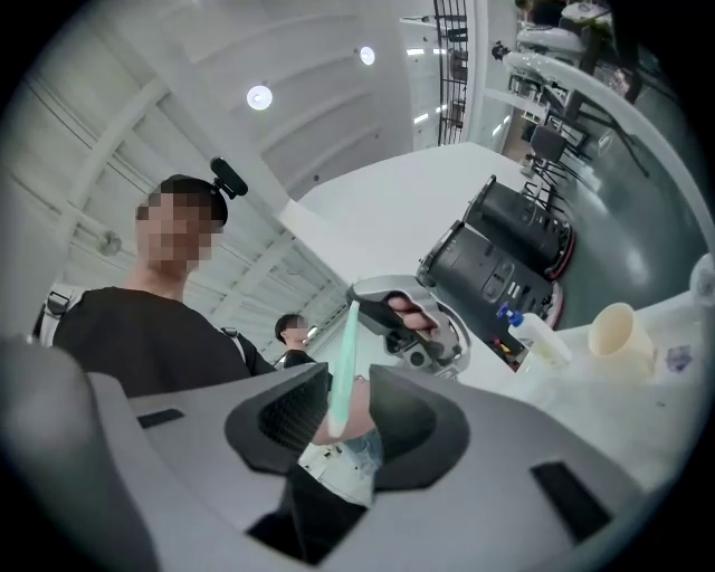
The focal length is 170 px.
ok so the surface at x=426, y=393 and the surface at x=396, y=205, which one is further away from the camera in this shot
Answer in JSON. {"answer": "surface at x=396, y=205"}
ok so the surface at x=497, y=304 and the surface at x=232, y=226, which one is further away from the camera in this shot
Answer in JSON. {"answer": "surface at x=232, y=226"}
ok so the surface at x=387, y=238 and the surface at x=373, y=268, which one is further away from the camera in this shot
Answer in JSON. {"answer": "surface at x=387, y=238"}
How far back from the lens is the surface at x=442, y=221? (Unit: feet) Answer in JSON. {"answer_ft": 6.1}
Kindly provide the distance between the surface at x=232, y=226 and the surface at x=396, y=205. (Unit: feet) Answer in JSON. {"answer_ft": 6.7}
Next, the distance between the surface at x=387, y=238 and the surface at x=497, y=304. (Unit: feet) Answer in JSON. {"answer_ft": 4.6}
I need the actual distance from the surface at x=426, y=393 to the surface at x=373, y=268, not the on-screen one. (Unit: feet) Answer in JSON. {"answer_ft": 3.2}
